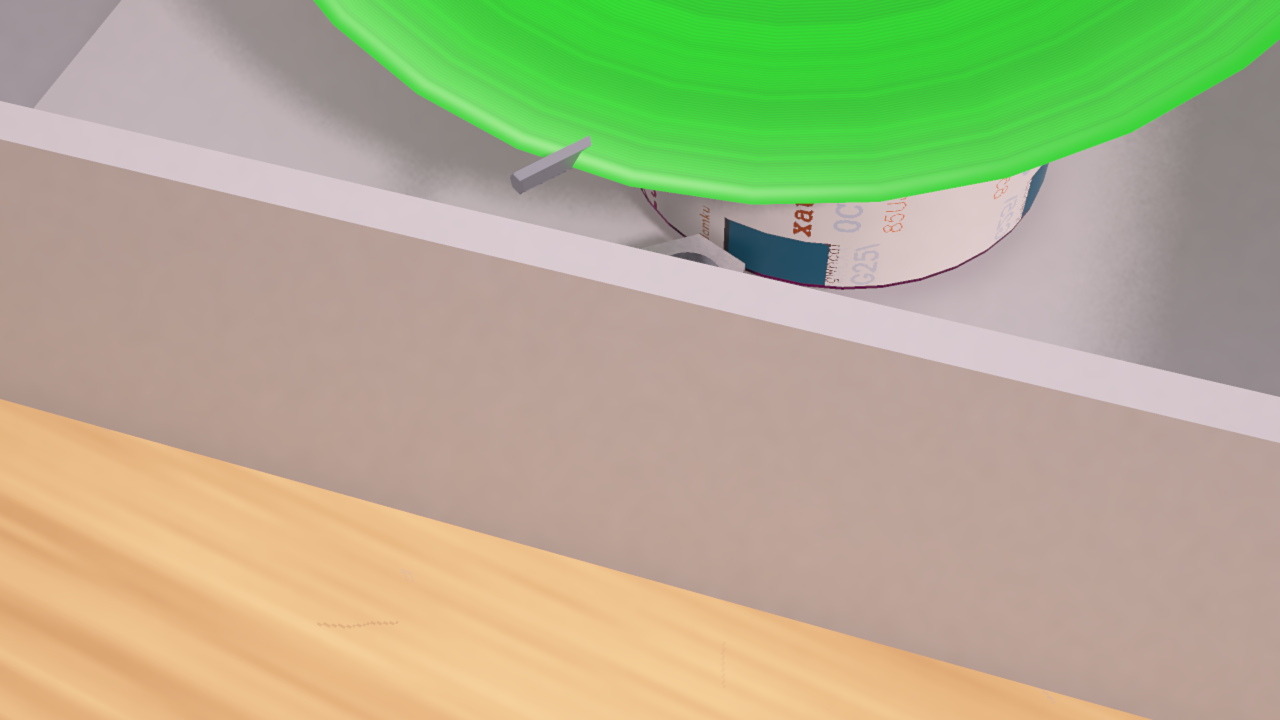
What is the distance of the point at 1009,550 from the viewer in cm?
20.4

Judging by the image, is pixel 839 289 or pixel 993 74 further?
pixel 839 289

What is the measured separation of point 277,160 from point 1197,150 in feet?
0.61

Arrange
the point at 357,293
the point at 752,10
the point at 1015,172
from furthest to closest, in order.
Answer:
1. the point at 752,10
2. the point at 1015,172
3. the point at 357,293

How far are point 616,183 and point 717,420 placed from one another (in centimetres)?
10.4

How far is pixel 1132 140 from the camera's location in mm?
300

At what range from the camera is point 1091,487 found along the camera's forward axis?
7.36 inches

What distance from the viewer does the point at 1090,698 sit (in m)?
0.23

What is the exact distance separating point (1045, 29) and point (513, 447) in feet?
0.37

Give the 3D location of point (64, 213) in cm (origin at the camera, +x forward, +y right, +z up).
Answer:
(21.3, -8.3, 2.1)

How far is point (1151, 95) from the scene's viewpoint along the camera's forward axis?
231 millimetres

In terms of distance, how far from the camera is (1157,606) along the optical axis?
203mm

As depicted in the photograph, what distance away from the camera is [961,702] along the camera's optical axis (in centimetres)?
23.1

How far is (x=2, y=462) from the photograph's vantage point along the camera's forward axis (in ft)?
0.86

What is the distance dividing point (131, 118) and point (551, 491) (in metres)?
0.14

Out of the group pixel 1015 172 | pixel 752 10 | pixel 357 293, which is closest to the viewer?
pixel 357 293

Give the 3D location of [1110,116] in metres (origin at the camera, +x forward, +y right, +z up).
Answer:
(0.232, 0.074, 0.038)

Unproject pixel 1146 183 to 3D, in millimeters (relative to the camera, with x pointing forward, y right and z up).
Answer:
(292, 101, 35)

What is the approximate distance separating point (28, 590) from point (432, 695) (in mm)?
72

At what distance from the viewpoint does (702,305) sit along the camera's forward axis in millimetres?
183

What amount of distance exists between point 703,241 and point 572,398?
0.07 meters

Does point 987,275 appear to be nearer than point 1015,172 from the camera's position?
No

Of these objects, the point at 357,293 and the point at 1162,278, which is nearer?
the point at 357,293
